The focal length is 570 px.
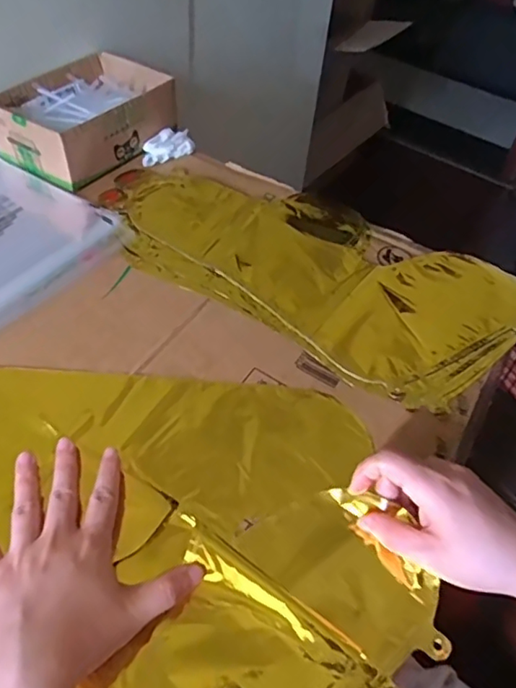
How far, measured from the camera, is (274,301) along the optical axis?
535mm

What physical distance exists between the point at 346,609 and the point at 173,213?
0.411 meters

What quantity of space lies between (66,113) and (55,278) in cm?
23.5

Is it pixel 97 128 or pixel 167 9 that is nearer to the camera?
pixel 97 128

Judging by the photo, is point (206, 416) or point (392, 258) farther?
point (392, 258)

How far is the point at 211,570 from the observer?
380 millimetres

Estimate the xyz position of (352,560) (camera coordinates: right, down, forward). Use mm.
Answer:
(63, 144, 396)

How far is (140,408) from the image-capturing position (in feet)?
1.464

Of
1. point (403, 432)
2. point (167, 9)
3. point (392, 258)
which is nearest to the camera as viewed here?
point (403, 432)

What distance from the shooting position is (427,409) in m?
0.477

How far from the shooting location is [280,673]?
1.147ft

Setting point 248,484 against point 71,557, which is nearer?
point 71,557

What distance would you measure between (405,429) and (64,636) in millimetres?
281

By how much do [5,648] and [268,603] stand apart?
150 mm

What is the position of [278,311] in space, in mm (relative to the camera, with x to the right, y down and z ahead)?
(19, -32, 531)

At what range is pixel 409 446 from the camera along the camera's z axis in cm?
45.6

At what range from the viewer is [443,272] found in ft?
1.881

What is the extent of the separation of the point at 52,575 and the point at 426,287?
403 millimetres

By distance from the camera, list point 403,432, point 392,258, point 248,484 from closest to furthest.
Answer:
point 248,484, point 403,432, point 392,258

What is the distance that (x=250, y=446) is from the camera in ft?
1.432

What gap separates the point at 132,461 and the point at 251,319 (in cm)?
16.9

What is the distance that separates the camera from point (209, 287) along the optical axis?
1.771 feet

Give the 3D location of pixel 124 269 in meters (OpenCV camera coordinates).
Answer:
(-0.129, -0.073, 0.549)
